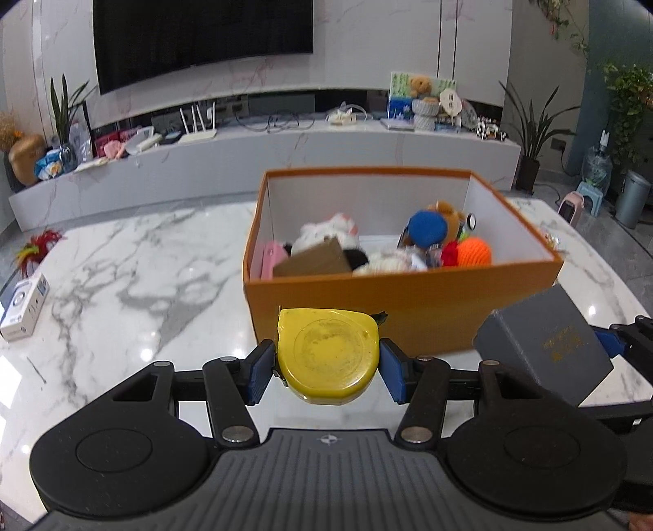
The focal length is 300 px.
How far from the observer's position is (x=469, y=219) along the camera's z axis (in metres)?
0.393

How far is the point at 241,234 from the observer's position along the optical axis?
46.1cm

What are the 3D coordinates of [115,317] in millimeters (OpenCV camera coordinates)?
(-265, 65, 327)

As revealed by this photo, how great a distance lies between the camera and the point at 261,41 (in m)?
1.250

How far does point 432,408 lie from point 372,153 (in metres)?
1.500

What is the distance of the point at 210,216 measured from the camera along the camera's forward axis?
0.514 metres

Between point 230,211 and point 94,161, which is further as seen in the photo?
point 94,161

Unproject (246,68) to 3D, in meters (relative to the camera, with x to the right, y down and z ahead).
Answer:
(-0.402, -1.118, 1.398)

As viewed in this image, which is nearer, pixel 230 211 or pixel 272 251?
pixel 272 251

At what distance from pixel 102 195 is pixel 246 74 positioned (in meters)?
1.151

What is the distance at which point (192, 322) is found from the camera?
321 mm

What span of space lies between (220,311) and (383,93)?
163.5cm

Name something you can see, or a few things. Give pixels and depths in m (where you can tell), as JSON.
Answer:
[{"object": "yellow tape measure", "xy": [329, 360], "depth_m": 0.120}, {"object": "marble table", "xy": [135, 262], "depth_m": 0.418}, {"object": "grey gift box", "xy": [545, 349]}, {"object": "orange yarn ball", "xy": [474, 253], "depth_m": 0.263}]

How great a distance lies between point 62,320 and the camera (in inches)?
12.59

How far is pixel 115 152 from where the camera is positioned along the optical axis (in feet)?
4.705

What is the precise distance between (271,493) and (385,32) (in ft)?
5.784

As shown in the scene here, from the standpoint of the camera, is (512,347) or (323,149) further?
(323,149)

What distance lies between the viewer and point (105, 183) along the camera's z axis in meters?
1.463
